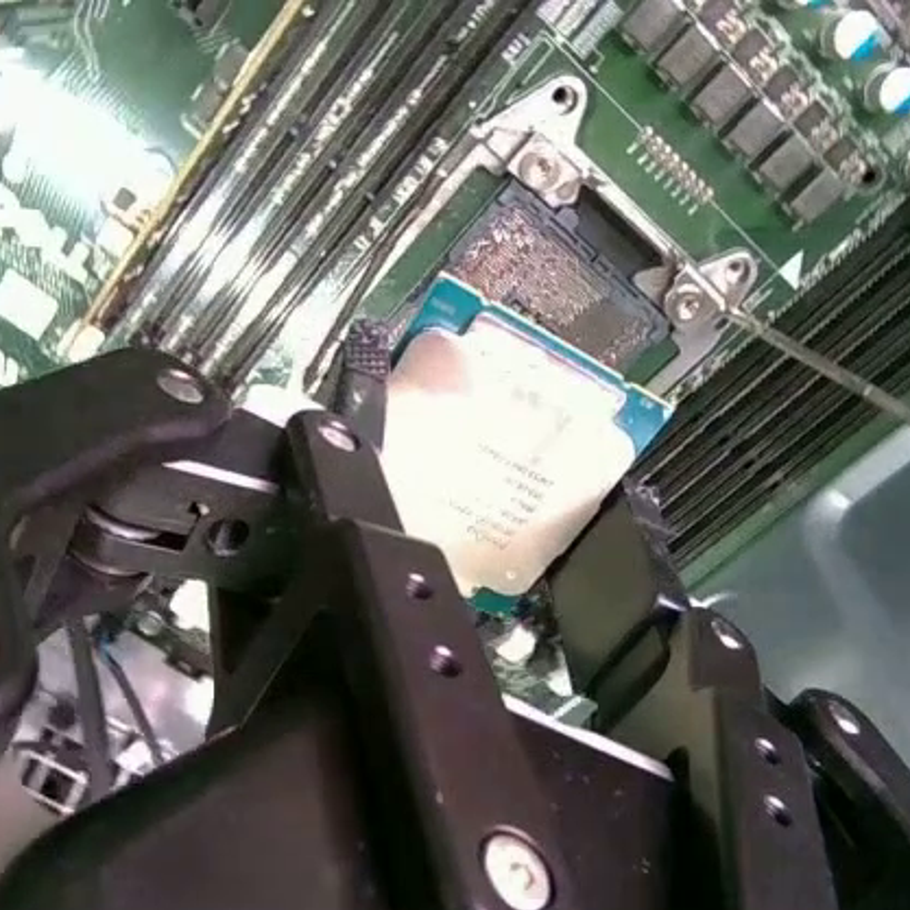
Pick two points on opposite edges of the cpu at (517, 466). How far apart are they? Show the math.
True span ≈ 4.2 cm
Opposite edges: (386, 386), (594, 514)
Span in pixels = √((594 - 386)² + (514 - 386)²) = 244 px
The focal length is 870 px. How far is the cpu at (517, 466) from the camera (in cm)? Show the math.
Depth = focal length × true span / span in pixels = 870 × 4.2 / 244 = 15.0 cm
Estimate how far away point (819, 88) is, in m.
0.177
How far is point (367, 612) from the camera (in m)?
0.080
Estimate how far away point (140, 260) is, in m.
0.195
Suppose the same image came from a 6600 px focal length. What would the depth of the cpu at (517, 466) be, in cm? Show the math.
Depth = focal length × true span / span in pixels = 6600 × 4.2 / 244 = 113.6 cm
